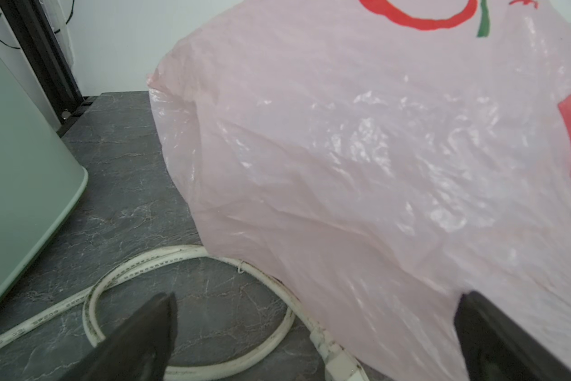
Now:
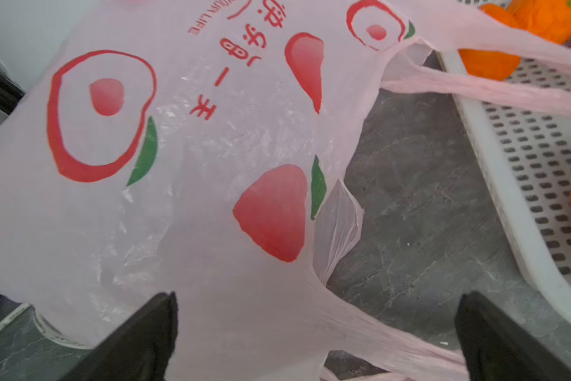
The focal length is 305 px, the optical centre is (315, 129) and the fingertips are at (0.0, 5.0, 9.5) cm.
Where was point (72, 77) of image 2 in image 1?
out of view
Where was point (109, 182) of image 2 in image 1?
[449, 32]
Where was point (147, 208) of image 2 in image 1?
[507, 60]
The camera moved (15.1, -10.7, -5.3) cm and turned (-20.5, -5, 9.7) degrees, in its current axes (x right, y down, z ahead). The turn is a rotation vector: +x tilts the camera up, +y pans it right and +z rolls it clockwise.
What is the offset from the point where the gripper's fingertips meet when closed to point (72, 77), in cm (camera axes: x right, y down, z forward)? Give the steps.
In image 1: out of view, so can't triangulate
Depth ≈ 16.2 cm
Right of the camera ≈ -12.9 cm
Down from the camera ≈ -2.6 cm
Offset = (right, down, depth) − fingertips = (-12.9, -2.6, 16.2) − (0.0, 5.0, 9.5) = (-12.9, -7.6, 6.7) cm
Between the fingers? no
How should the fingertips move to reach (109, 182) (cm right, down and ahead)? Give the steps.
In image 1: (449, 32)
Lens distortion: small
With the camera's turn undone = (449, 32) rotated by (20.5, 5, -9.7) degrees = (484, -152)
Shift in x = 484 − 109 = 375 px
Pixels from centre = 484 − 315 = 169 px
Depth = (focal length × move right − pixels from centre × move ahead) / shift = (305 × 15.1 − 169 × (-5.3)) / 375 = (4605.5 − (-895.7)) / 375 = 5501.2 / 375 = 14.7 cm
Right of the camera ≈ -9.9 cm
Down from the camera ≈ 2.4 cm
Offset = (right, down, depth) − fingertips = (-9.9, 2.4, 14.7) − (0.0, 5.0, 9.5) = (-9.9, -2.6, 5.2) cm
Between the fingers? no
